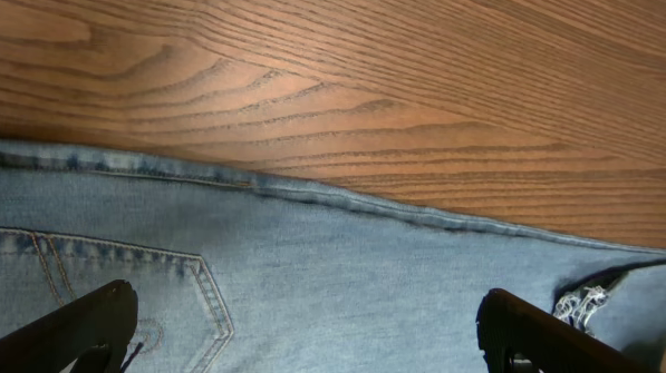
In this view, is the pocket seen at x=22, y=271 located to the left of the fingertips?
yes
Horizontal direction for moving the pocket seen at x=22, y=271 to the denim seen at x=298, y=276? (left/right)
right
